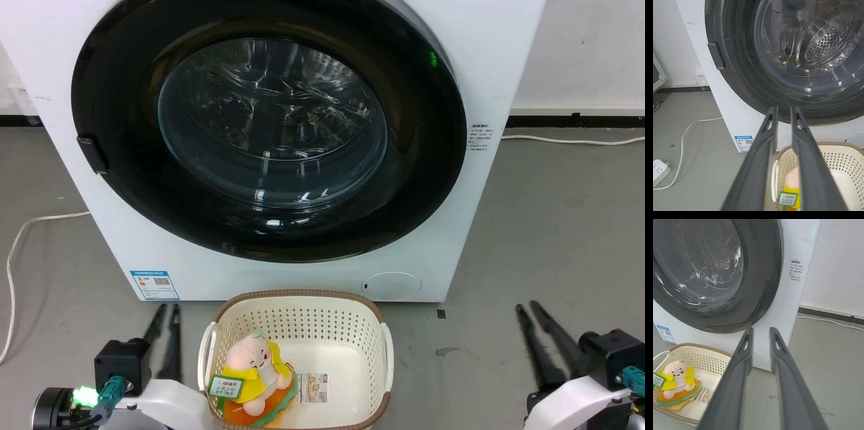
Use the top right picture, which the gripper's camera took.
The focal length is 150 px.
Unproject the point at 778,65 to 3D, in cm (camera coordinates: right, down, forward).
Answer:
(5.5, -11.3, 41.3)

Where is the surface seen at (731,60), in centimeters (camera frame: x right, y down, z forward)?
(-6.4, -10.6, 36.5)

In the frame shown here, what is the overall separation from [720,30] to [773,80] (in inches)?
6.96

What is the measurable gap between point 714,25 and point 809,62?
0.838 ft

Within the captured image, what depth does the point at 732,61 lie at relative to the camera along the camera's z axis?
366mm

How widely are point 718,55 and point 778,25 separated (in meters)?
0.16

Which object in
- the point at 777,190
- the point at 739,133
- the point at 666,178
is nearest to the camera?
the point at 777,190

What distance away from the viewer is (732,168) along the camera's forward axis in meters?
0.66

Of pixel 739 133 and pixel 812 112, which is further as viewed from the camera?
pixel 739 133

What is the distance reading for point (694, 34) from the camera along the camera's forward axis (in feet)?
1.21

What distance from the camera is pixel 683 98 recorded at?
1202 mm

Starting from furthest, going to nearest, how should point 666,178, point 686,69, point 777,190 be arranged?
point 686,69 → point 666,178 → point 777,190

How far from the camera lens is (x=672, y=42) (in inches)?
39.36

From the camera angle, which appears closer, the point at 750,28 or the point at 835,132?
the point at 750,28

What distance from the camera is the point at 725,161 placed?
0.69 metres

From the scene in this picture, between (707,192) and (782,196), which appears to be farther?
(707,192)

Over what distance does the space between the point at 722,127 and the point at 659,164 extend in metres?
0.31

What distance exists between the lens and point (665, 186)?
2.193 feet

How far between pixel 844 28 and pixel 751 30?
0.762 ft

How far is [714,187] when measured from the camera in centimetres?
61.3

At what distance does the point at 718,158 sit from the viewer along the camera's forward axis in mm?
710

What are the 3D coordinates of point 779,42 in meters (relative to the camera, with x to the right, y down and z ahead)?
(0.055, -0.165, 0.379)

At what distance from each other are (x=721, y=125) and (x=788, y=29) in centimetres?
66.3
